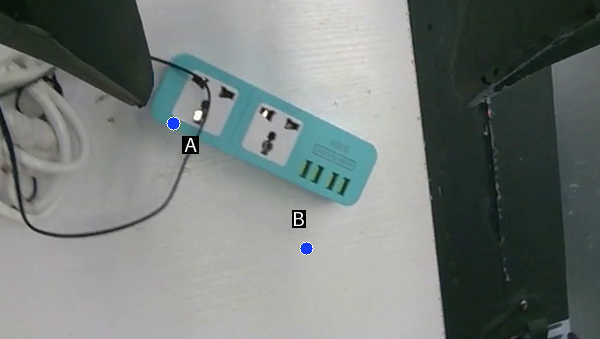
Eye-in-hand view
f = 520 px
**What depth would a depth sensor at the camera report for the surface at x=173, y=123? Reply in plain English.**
Somewhere near 0.333 metres.

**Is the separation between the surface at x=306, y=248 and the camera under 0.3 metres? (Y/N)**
N

